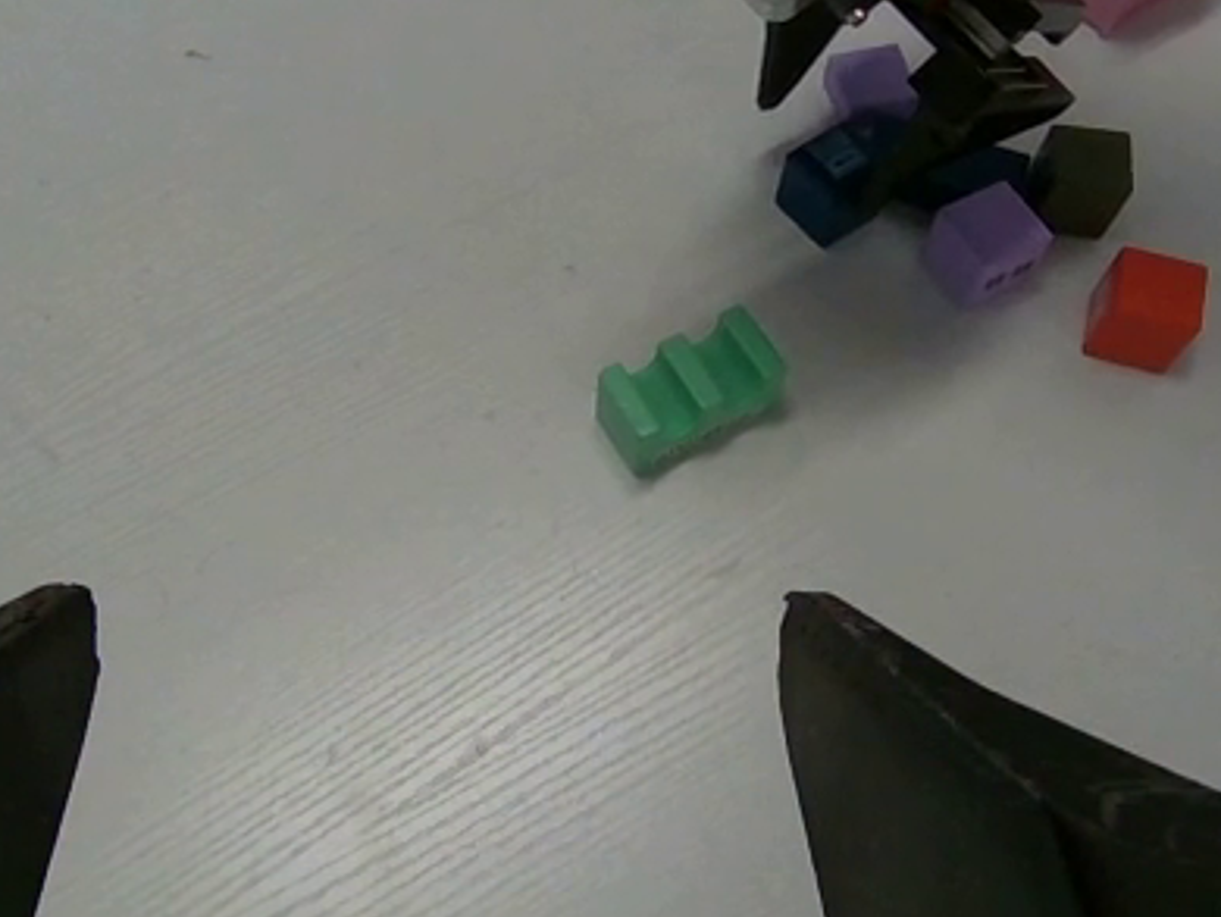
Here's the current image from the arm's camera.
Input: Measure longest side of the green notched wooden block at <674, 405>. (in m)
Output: 0.064
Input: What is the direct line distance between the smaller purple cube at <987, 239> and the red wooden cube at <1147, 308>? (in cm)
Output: 5.8
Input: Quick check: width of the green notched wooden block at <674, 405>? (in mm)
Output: 39
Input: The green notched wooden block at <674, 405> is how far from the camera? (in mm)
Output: 427
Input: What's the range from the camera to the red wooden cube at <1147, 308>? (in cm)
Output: 42.2
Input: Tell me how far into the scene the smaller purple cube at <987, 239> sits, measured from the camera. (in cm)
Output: 43.8
